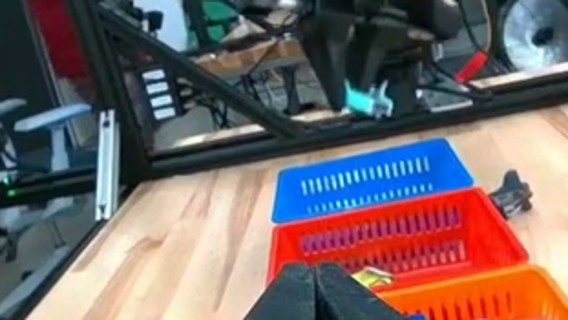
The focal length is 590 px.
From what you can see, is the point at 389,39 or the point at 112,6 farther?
the point at 112,6

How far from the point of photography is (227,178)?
0.748m

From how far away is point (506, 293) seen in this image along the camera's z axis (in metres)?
0.321

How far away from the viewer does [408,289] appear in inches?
12.81

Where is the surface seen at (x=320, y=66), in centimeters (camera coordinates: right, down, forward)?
(2.9, -7.5, 49.2)

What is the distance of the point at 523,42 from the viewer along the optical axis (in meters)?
3.336

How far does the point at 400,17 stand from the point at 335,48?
6.5 centimetres

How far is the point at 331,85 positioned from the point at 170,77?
35.7 cm

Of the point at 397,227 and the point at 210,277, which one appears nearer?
the point at 397,227

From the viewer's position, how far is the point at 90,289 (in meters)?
0.544

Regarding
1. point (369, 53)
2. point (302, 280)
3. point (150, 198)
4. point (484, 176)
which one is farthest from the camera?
point (150, 198)

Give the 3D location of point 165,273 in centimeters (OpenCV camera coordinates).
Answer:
(-11.0, 10.5, 54.3)

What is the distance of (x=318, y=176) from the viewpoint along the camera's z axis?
553 mm

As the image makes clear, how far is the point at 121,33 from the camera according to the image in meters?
0.756

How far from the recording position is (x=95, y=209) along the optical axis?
2.495ft

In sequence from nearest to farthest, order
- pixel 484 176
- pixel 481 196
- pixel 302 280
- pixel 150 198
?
pixel 302 280, pixel 481 196, pixel 484 176, pixel 150 198

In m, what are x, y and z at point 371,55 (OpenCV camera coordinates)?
(0.071, -0.084, 0.491)

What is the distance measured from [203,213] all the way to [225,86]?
19.7 cm

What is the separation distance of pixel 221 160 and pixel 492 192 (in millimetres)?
373

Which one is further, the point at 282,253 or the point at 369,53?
the point at 369,53

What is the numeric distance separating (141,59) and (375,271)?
1.585ft

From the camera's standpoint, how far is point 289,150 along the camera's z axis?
77.9 centimetres

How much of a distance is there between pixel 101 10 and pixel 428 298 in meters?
0.586
